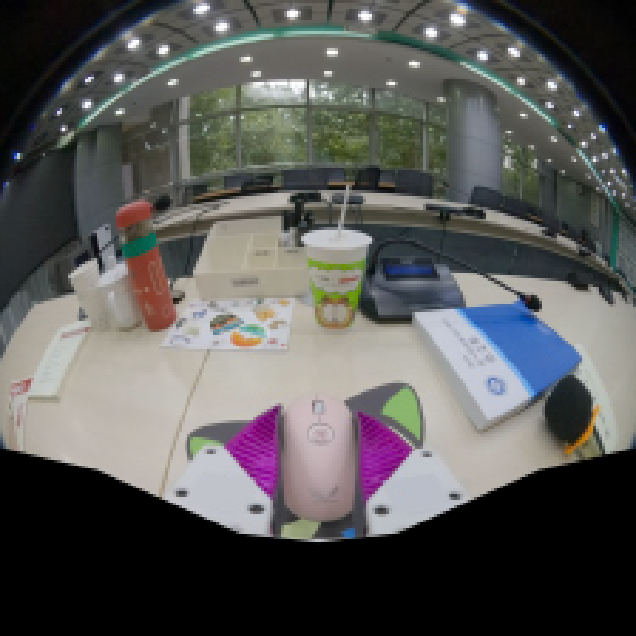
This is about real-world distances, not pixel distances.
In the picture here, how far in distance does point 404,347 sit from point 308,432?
0.244m

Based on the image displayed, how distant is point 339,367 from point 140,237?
13.78 inches

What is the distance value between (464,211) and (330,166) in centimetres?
383.4

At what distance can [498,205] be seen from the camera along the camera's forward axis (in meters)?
2.398

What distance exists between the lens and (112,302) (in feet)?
1.041

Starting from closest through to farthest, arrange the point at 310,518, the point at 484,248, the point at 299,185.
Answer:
the point at 310,518, the point at 484,248, the point at 299,185

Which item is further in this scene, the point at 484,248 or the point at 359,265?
the point at 484,248

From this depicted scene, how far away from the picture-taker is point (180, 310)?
0.425 m

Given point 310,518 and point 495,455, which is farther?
point 495,455

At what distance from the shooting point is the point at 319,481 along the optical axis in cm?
10.6

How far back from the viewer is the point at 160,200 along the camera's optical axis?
1.185 ft

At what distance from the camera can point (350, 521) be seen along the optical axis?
0.150 m

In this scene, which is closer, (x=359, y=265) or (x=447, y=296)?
(x=359, y=265)

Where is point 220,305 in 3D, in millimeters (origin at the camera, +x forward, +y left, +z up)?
(435, 182, 22)

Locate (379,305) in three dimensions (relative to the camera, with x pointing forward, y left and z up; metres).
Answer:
(0.385, -0.096, 0.019)

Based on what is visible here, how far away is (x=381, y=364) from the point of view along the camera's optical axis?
308 mm

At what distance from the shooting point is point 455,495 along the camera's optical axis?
2.43 inches

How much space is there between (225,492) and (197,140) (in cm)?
564.6

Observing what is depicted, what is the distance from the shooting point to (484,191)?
95.66 inches

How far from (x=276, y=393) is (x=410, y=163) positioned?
5.625 meters

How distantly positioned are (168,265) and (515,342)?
2163 mm

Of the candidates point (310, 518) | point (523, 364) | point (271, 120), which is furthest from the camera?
point (271, 120)

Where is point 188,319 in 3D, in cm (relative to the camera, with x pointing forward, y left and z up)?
(39.7, 22.8, -0.4)
